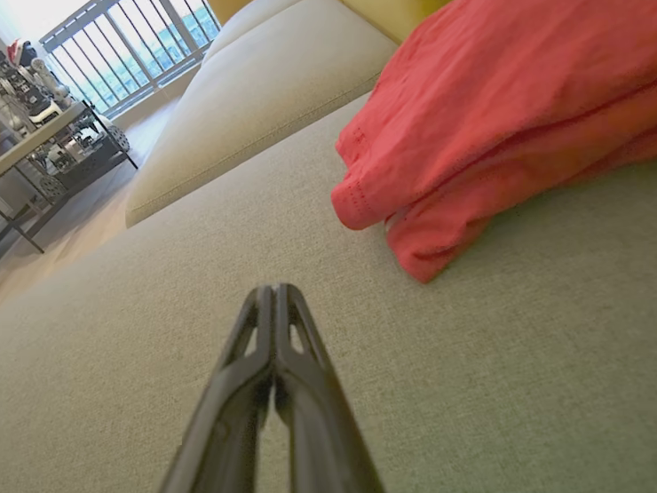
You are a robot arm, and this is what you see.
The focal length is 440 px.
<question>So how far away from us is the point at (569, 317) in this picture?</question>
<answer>Roughly 194 millimeters from the viewpoint.</answer>
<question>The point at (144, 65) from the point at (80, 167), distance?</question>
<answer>Around 1486 millimeters, point to point.</answer>
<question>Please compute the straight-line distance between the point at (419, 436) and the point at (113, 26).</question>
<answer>Close to 4339 millimeters.</answer>
